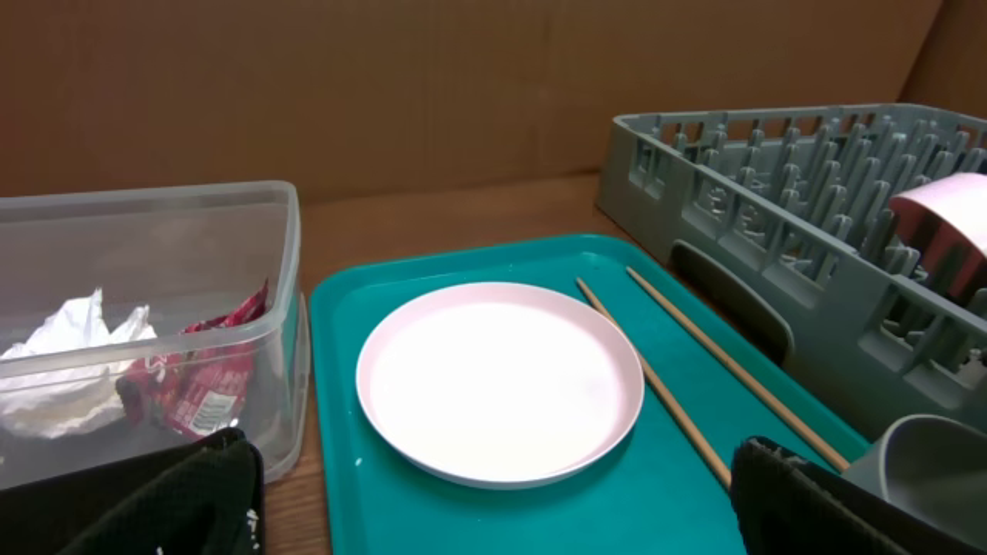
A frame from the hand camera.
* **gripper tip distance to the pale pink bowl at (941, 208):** 422 mm
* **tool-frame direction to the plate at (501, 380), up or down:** down
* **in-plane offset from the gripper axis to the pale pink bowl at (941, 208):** 320 mm to the right, 39 mm down
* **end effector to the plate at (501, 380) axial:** 206 mm
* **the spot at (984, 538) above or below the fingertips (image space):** below
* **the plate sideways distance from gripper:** 5 mm to the right
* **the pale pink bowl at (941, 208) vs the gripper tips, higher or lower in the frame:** higher
